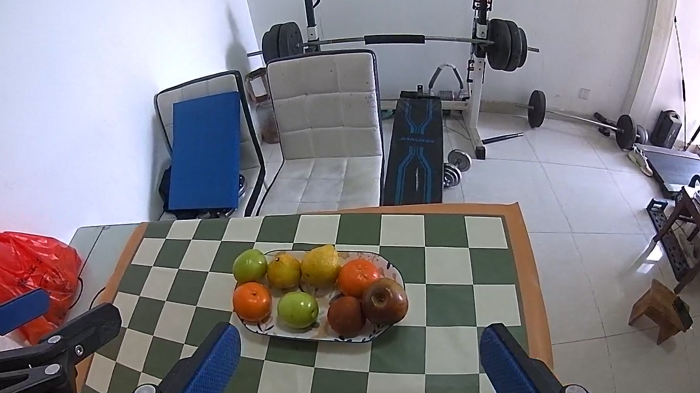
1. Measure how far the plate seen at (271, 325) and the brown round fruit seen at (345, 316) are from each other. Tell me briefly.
roughly 127 mm
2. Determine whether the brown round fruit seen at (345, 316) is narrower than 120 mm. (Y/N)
Y
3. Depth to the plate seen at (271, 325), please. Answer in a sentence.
It's about 462 mm away.
